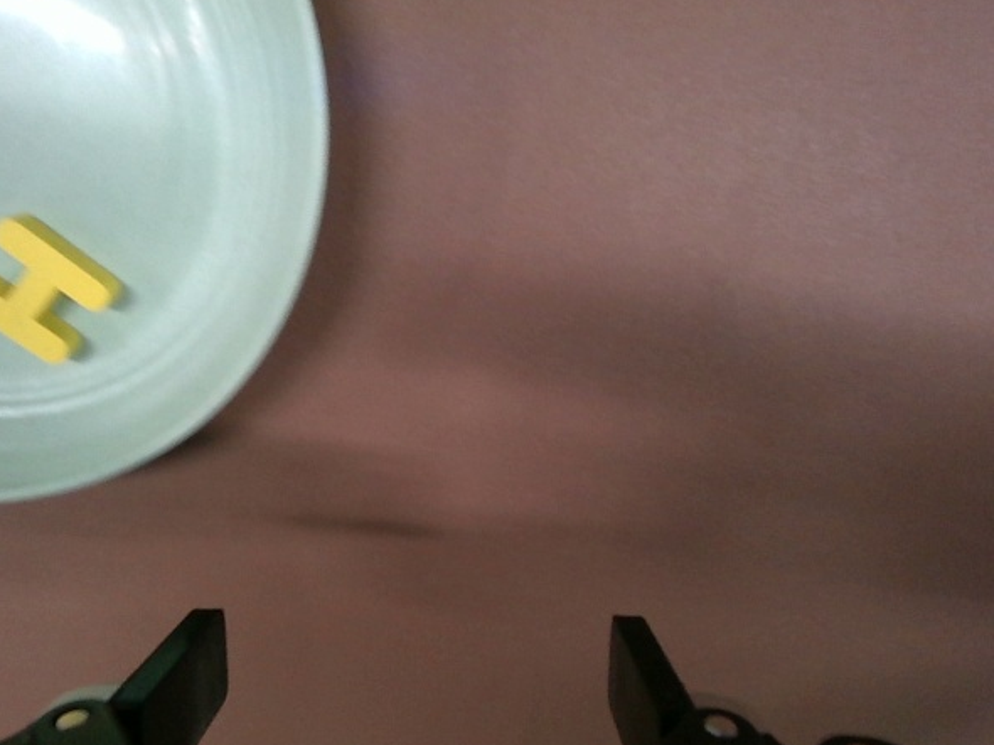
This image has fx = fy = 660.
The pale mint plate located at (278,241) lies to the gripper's left.
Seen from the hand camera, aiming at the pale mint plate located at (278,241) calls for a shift up.
